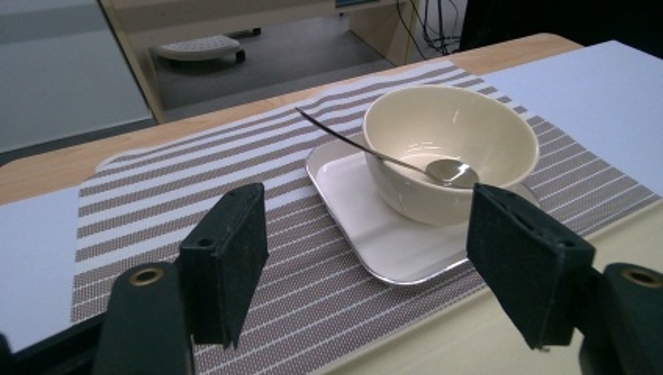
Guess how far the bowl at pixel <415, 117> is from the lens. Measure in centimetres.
28.4 centimetres.
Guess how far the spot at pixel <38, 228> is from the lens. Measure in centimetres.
26.4 centimetres.
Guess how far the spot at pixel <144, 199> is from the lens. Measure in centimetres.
28.6 centimetres.
